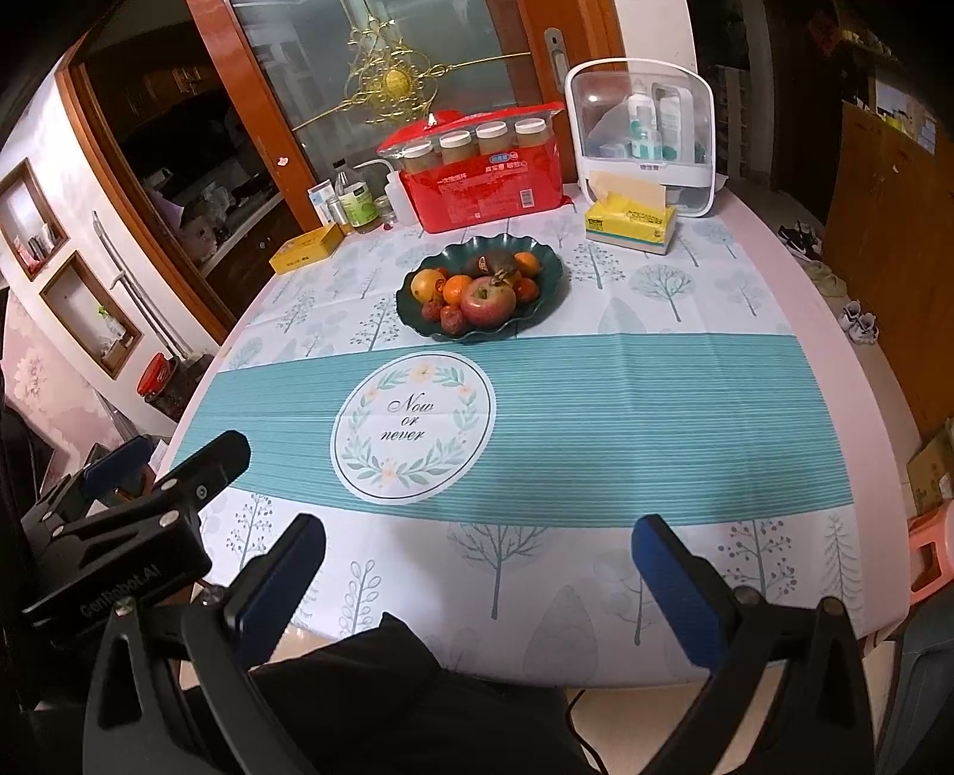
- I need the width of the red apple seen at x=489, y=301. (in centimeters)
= 6.7
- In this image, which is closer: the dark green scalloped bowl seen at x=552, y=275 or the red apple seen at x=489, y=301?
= red apple
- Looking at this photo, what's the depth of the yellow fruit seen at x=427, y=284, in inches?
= 18.8
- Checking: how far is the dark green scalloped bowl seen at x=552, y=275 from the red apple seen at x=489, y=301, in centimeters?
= 12.4
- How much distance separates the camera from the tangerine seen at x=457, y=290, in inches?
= 18.3
